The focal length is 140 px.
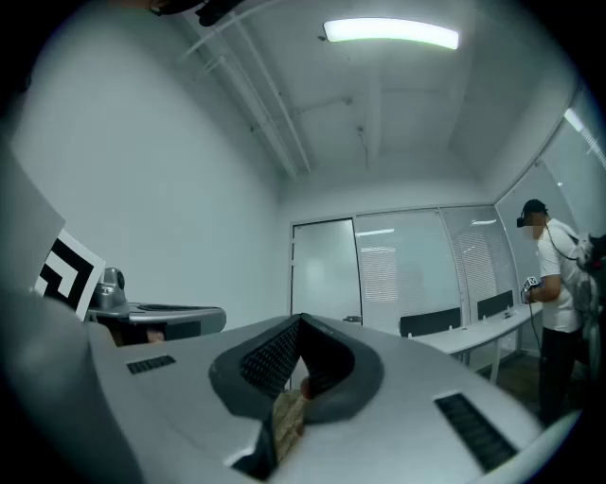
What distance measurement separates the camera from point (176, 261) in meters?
0.768

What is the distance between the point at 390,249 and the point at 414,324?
941 mm

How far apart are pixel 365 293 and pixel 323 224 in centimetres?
108.9

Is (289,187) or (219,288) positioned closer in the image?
(219,288)

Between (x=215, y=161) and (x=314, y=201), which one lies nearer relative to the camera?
(x=215, y=161)

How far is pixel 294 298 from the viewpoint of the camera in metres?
1.814

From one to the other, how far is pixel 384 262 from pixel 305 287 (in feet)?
3.458

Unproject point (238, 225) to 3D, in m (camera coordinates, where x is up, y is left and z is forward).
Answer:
(0.181, 0.658, 1.403)

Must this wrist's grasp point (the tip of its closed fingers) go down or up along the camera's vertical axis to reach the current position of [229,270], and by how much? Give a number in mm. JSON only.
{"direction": "down", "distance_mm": 205}

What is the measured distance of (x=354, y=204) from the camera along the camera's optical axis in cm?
196.3

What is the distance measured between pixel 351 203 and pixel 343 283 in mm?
1130

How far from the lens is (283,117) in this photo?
1.623 metres

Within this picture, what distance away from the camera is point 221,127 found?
3.879ft

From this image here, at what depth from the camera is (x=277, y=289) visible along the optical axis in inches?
74.67

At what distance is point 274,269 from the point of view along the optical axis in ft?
6.541

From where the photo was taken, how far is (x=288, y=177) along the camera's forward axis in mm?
2593

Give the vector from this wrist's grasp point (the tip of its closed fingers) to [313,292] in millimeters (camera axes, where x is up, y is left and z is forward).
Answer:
(-584, -163, 1660)

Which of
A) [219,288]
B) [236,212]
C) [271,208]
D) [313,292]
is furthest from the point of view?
[271,208]

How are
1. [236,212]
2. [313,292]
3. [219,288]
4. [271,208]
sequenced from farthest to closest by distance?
[271,208] → [313,292] → [236,212] → [219,288]

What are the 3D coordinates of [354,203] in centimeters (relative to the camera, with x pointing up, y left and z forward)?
(57.1, -76.9, 196.9)

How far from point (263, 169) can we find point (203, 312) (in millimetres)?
2310

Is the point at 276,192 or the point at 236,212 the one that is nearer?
the point at 236,212

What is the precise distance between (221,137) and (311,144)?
150.9 cm

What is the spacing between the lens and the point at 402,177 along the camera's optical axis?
1.844 m

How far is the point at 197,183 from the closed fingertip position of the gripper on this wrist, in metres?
1.308

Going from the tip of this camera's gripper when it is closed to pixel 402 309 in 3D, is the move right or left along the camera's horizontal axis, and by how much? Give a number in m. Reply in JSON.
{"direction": "right", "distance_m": 1.167}

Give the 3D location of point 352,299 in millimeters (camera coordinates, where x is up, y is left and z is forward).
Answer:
(-675, -610, 1593)
